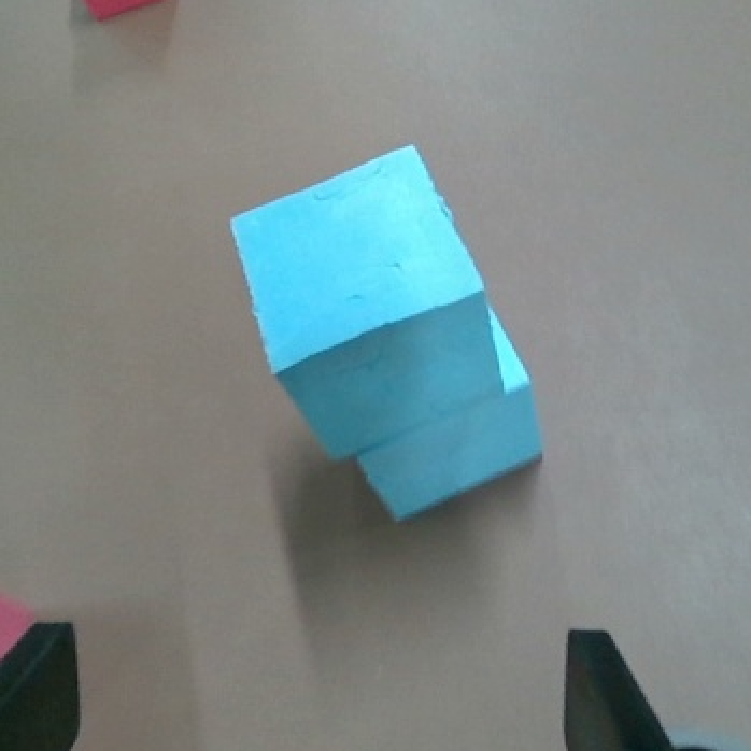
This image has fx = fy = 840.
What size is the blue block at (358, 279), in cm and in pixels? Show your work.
Actual size ≈ 7.9 cm
Endpoints: (319, 184), (418, 425)
Size in pixels = √((418 - 319)² + (425 - 184)²) = 261 px
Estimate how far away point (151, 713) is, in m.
0.30
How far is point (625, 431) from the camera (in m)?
0.31
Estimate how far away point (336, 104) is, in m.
0.44
